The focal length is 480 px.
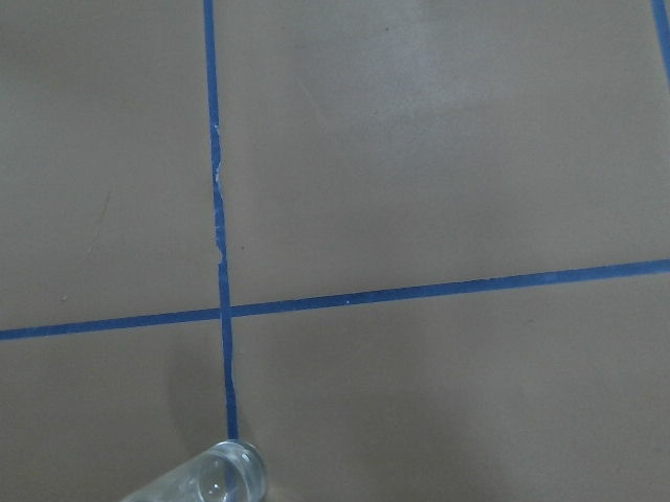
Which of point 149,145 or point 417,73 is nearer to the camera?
point 417,73

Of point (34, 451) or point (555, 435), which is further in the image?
point (34, 451)

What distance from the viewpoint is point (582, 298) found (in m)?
0.390

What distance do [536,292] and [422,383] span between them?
0.120m

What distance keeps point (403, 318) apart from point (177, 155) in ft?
0.874

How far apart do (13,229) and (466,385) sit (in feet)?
1.535

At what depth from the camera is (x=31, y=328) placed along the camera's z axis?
47.7 cm

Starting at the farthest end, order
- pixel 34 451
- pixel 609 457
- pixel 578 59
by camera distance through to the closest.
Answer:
pixel 34 451 → pixel 578 59 → pixel 609 457

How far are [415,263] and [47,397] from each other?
37.3 cm

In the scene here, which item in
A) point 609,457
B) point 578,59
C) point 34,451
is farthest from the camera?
point 34,451

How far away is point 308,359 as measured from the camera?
16.70 inches

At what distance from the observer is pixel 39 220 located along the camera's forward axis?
49.1cm

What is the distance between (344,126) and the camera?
44.4cm

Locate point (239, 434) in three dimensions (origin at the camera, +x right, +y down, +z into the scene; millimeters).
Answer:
(-86, 164, 427)

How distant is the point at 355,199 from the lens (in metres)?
0.434

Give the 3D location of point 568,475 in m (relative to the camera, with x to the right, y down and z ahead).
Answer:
(0.182, 0.177, 0.377)

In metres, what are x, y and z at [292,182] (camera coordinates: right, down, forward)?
(-0.040, -0.062, 0.446)

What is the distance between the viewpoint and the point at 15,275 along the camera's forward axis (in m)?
0.488

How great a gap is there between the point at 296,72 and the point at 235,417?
32.3 centimetres

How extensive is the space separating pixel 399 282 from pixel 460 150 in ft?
0.418

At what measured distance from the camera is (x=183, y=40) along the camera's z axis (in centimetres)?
48.5

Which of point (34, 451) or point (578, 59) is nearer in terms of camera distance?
point (578, 59)

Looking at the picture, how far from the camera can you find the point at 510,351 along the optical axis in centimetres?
39.5
